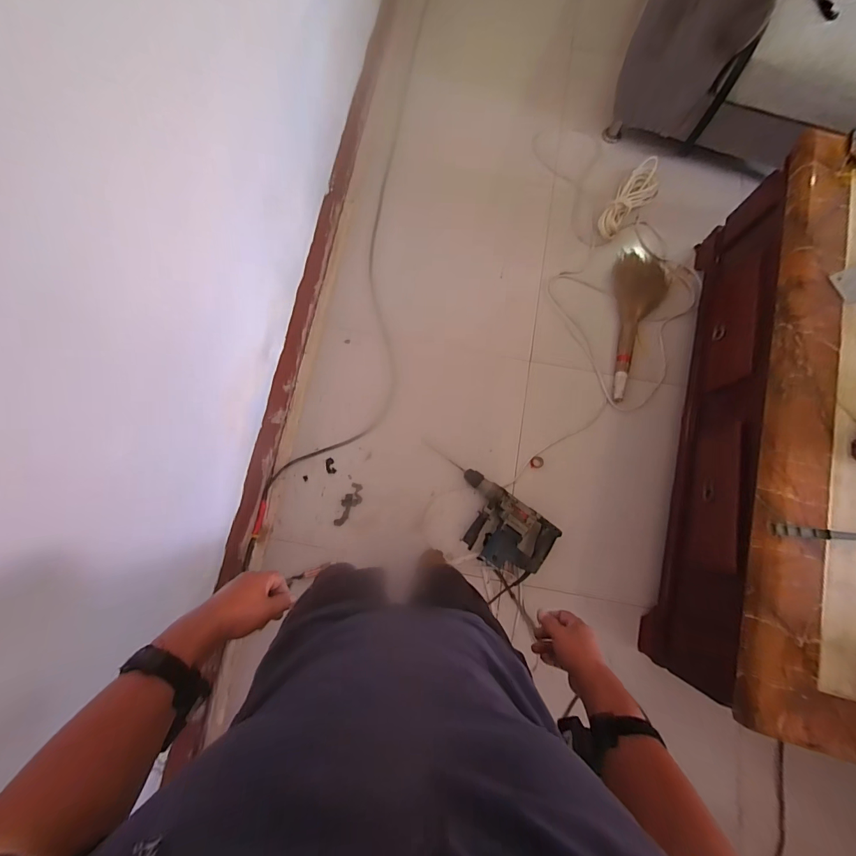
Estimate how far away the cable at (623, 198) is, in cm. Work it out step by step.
Opposite edges: (597, 230), (657, 170)
Real size: about 33.6 cm
Size in the image = sqrt((657 - 597)^2 + (230 - 170)^2) = 85 px
Focal length: about 390 px
Depth = focal length * real size / size in the image = 390 * 33.6 / 85 = 154.2 cm
